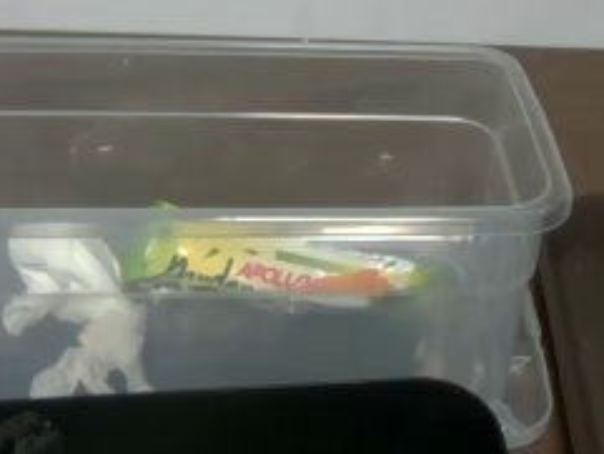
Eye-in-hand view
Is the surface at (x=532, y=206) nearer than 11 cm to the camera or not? No.
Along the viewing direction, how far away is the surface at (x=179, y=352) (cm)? 28.8 cm or so.
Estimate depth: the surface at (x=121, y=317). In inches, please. It's 11.1 in away.
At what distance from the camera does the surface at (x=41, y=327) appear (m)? 0.290 m or so.
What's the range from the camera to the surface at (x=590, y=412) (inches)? 12.0 in or so.
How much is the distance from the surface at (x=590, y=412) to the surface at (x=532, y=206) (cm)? I'd say 10.9 cm.
